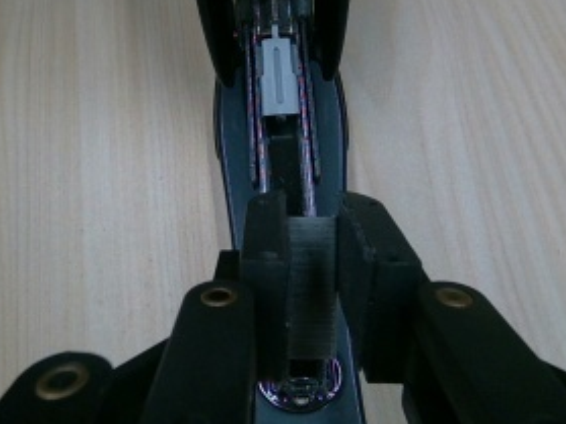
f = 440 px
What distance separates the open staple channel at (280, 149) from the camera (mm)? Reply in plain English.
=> Looks like 144 mm.
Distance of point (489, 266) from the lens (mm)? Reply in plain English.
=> 173 mm or so.
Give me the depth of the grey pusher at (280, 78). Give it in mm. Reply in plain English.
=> It's about 146 mm away.
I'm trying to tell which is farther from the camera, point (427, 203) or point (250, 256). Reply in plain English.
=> Farther: point (427, 203)
